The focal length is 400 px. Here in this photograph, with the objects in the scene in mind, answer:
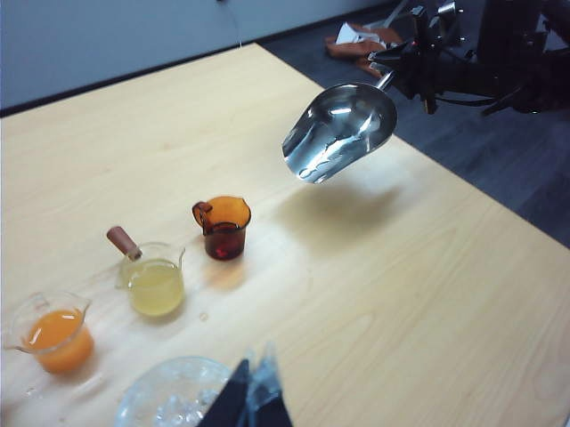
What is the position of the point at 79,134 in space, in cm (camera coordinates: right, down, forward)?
(-32.1, -12.1, 61.3)

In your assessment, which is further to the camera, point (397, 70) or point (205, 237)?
point (397, 70)

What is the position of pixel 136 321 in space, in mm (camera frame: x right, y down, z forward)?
(-166, 114, 432)

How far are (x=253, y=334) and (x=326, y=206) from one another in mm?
222

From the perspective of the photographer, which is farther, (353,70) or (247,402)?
(353,70)

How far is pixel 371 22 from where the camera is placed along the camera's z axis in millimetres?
2900

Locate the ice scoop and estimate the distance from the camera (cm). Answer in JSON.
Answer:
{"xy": [340, 131], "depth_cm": 53.4}

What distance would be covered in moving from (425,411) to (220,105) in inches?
22.09

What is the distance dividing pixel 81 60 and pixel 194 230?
1574 mm

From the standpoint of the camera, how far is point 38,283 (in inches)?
17.57

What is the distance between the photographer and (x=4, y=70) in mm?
1523

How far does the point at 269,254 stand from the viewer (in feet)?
1.688

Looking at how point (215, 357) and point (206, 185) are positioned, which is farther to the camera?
point (206, 185)

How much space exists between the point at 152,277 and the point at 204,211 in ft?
0.310

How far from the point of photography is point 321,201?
0.590 metres

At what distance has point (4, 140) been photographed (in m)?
0.583

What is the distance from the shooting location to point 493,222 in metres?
0.612

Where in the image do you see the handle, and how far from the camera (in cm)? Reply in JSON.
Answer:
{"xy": [386, 81], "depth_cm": 59.0}

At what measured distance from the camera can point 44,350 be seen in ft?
1.131
